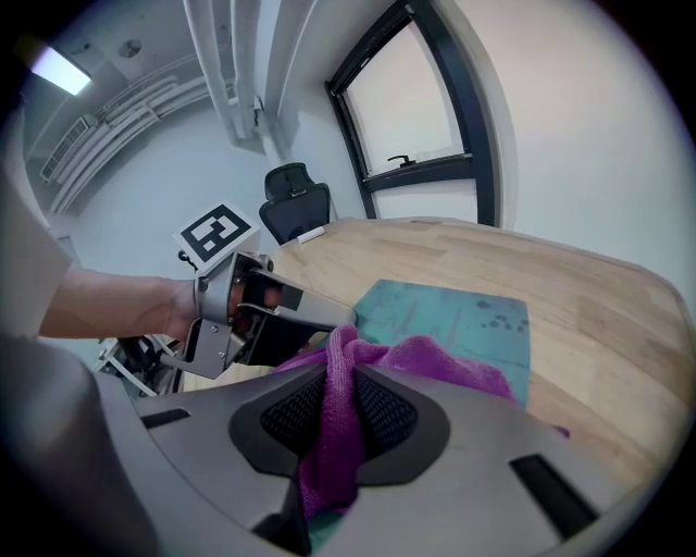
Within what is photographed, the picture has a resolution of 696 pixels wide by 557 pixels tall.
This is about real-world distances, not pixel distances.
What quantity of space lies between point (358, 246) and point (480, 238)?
0.304 meters

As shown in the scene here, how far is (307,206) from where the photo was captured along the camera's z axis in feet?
3.302

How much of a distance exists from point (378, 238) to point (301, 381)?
0.444 meters

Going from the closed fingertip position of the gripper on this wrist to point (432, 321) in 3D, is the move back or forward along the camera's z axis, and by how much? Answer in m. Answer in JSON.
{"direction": "forward", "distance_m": 0.028}

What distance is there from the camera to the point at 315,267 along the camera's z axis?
43.4 centimetres

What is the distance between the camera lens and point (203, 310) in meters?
0.103

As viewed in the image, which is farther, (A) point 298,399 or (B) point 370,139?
(B) point 370,139

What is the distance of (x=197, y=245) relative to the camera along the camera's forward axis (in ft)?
0.343

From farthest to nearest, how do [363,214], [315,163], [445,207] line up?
[363,214]
[315,163]
[445,207]

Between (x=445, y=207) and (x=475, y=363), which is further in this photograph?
(x=445, y=207)

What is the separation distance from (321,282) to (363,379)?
0.274 m

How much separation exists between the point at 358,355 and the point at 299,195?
1.049 meters

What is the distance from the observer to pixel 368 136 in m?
0.882

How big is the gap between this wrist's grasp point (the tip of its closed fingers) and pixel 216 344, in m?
0.098

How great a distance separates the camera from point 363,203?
1215 mm

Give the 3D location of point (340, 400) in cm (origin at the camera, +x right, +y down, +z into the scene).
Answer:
(-0.4, 7.1, 8.7)

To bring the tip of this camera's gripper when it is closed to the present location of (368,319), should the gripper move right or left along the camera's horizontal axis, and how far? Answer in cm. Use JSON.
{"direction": "right", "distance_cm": 2.8}

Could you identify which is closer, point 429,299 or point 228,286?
point 228,286

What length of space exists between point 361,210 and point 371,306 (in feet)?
3.970

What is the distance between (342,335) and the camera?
116 mm

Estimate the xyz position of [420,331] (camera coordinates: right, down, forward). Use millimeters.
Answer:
(65, 43, 136)

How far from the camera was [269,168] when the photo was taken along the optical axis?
157.8 centimetres

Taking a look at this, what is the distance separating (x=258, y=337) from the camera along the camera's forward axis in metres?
0.159

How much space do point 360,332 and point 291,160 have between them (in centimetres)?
195.8

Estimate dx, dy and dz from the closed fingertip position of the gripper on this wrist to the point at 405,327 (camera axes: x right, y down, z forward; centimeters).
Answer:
(5.8, -1.3, 3.3)

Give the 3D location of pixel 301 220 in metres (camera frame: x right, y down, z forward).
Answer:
(-0.304, -0.421, 1.045)

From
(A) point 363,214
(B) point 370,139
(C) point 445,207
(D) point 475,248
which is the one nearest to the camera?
(D) point 475,248
